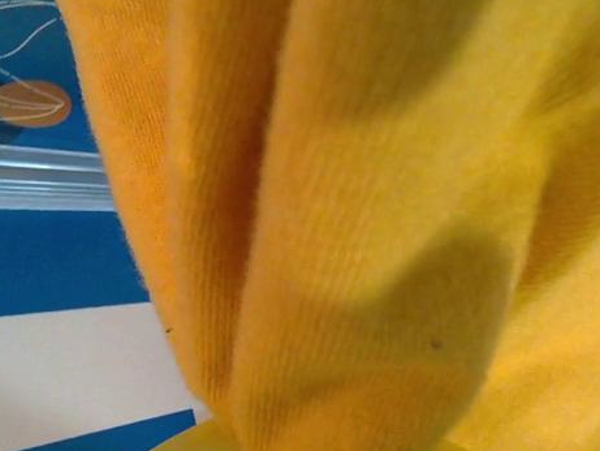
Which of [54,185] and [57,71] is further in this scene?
[54,185]

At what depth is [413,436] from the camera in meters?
0.060

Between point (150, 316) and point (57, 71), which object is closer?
point (57, 71)

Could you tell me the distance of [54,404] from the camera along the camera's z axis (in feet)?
1.342

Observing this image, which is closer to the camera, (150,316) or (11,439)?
(11,439)

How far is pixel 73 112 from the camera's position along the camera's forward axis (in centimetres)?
43.1

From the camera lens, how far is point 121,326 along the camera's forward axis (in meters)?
0.470

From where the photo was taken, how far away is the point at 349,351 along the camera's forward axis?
60 mm

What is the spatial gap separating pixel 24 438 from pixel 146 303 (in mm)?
153

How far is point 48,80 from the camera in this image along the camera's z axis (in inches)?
15.31

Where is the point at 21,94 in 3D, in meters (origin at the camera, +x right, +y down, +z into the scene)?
(-0.215, -0.101, 0.395)

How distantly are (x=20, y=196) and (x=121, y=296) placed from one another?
127mm

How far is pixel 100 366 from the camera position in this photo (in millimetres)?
443

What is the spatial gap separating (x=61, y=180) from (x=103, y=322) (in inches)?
5.46

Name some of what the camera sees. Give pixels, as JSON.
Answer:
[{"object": "orange cloth", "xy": [405, 187]}]

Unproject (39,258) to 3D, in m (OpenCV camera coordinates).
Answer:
(-0.232, 0.030, 0.454)

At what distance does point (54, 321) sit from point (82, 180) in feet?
0.449

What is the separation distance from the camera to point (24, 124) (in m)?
0.428
